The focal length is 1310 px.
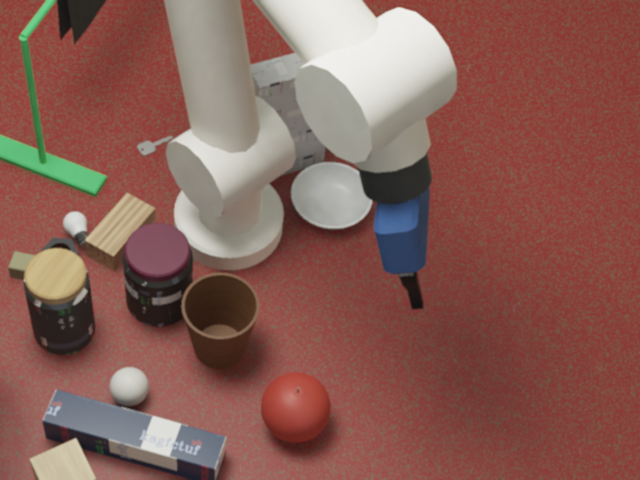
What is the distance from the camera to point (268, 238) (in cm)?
156.9

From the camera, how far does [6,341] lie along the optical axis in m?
1.50

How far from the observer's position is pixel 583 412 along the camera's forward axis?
1.51 m

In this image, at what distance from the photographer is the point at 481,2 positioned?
6.129 feet

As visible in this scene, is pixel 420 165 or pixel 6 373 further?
pixel 6 373

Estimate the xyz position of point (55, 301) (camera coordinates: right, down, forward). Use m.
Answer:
(-0.282, 0.066, 1.402)

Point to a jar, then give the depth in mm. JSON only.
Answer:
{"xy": [157, 273], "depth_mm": 1440}

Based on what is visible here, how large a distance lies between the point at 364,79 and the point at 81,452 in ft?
1.72

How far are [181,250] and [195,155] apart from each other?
108 mm

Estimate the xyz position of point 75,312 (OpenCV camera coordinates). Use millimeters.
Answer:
(-266, 79, 1430)

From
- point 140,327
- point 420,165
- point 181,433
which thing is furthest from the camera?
point 140,327

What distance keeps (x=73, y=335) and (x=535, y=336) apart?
0.54 metres

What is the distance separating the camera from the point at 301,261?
5.236 ft

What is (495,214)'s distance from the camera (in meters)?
1.66

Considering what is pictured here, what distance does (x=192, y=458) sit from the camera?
4.567ft

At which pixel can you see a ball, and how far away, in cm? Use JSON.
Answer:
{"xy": [129, 386], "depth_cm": 143.8}

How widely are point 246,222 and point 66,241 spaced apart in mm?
215

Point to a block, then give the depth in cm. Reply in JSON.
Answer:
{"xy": [117, 231], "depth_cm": 155.8}

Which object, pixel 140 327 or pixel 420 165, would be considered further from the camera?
pixel 140 327

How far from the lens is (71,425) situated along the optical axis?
1403 millimetres

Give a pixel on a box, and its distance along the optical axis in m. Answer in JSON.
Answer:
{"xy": [134, 436], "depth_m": 1.401}
